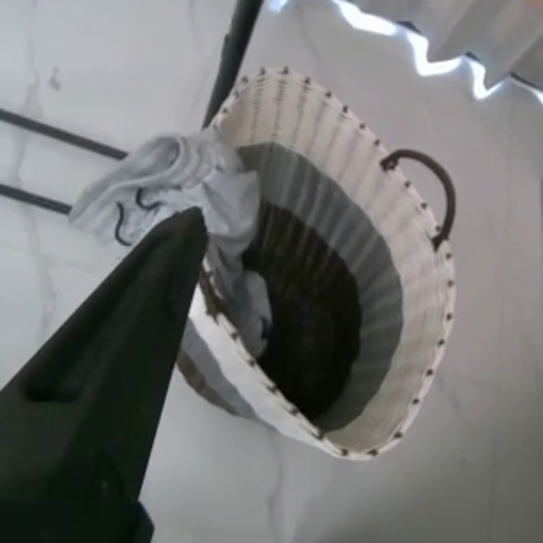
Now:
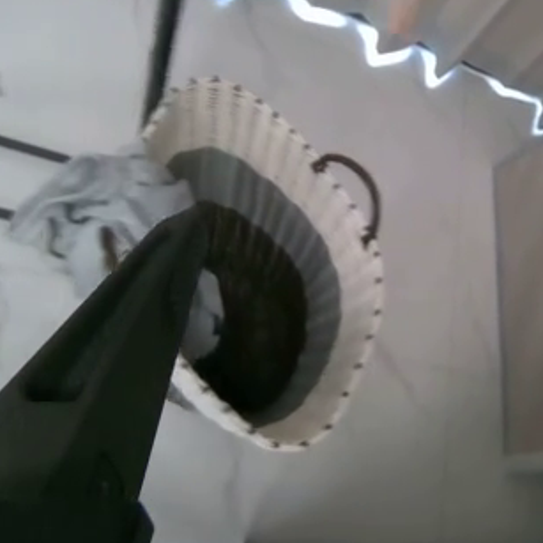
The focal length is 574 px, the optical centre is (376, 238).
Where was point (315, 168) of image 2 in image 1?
[385, 166]
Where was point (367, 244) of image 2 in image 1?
[437, 246]
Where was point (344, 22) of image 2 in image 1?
[394, 30]
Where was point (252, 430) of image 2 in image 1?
[320, 435]
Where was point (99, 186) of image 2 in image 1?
[176, 169]
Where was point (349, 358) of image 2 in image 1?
[415, 365]
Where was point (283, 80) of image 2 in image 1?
[334, 85]
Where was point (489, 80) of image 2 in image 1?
[537, 94]
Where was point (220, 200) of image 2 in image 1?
[275, 199]
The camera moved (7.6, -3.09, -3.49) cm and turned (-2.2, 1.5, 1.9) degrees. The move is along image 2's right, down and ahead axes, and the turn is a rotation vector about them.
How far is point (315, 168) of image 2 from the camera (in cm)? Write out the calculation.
Match in image 1: (385, 166)
Lens distortion: small
With the camera's turn undone = (385, 166) rotated by (2.2, -1.5, -1.9) degrees = (367, 143)
Shift in x = 367 - 315 = 52 px
Pixels from centre = 367 - 376 = -9 px
Depth = (focal length × move right - pixels from centre × move ahead) / shift = (574 × 7.6 - (-9) × (-3.49)) / 52 = (4362.4 - 31.41) / 52 = 4330.99 / 52 = 83.3 cm
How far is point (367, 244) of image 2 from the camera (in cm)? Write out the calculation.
Match in image 1: (437, 246)
Lens distortion: small
With the camera's turn undone = (437, 246) rotated by (2.2, -1.5, -1.9) degrees = (422, 222)
Shift in x = 422 - 367 = 55 px
Pixels from centre = 422 - 376 = 46 px
Depth = (focal length × move right - pixels from centre × move ahead) / shift = (574 × 7.6 - 46 × (-3.49)) / 55 = (4362.4 - (-160.54)) / 55 = 4522.94 / 55 = 82.2 cm
